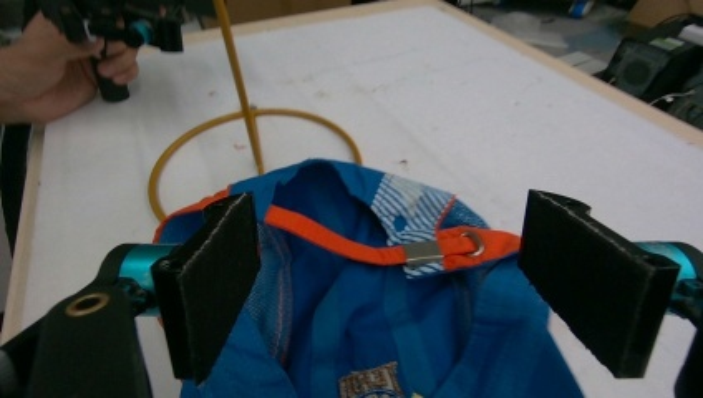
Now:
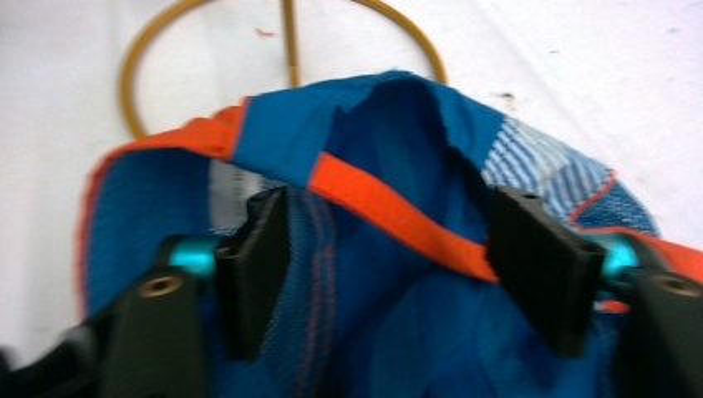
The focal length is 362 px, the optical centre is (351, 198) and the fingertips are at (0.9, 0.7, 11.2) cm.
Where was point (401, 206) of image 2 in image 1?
[324, 231]
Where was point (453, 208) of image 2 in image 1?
[363, 232]
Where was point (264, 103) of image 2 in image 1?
[241, 186]
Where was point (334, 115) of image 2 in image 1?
[275, 186]
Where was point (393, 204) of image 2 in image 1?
[319, 231]
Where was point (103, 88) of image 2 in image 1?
[137, 196]
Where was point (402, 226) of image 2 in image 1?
[328, 243]
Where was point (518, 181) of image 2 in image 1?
[394, 209]
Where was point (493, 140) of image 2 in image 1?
[377, 188]
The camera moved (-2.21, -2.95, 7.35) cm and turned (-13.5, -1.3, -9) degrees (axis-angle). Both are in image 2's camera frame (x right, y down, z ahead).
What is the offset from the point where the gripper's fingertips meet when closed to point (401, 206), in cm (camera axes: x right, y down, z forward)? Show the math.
Match in image 1: (324, 231)
Lens distortion: small
With the camera's turn undone = (324, 231) rotated by (13.5, 1.3, 9) degrees = (334, 142)
Disparity in x = 334 - 401 = -67 px
Pixels from centre = 334 - 351 = -17 px
Depth = (focal length * move right - pixels from centre * move ahead) / disparity = (362 * (-2.21) - (-17) * 7.35) / (-67) = (-800.02 - (-124.95)) / (-67) = -675.07 / (-67) = 10.1 cm
Right of the camera = (x - centre x) * depth / focal length = (401 - 351) * 10.1 / 362 = 1.4 cm
Down from the camera = (y - centre y) * depth / focal length = (206 - 198) * 10.1 / 362 = 0.2 cm
From the fingertips = (right, down, depth) - fingertips = (1.4, 0.2, 10.1) - (0.9, 0.7, 11.2) = (0.5, -0.5, -1.1) cm
Between the fingers? yes
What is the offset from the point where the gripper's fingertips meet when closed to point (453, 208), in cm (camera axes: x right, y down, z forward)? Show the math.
Match in image 1: (363, 232)
Lens distortion: small
With the camera's turn undone = (363, 232) rotated by (13.5, 1.3, 9) degrees = (373, 149)
Disparity in x = 373 - 453 = -80 px
Pixels from centre = 373 - 351 = 22 px
Depth = (focal length * move right - pixels from centre * move ahead) / disparity = (362 * (-2.21) - 22 * 7.35) / (-80) = (-800.02 - 161.7) / (-80) = -961.72 / (-80) = 12.0 cm
Right of the camera = (x - centre x) * depth / focal length = (453 - 351) * 12.0 / 362 = 3.4 cm
Down from the camera = (y - centre y) * depth / focal length = (208 - 198) * 12.0 / 362 = 0.3 cm
From the fingertips = (right, down, depth) - fingertips = (3.4, 0.3, 12.0) - (0.9, 0.7, 11.2) = (2.5, -0.4, 0.8) cm
Between the fingers? maybe
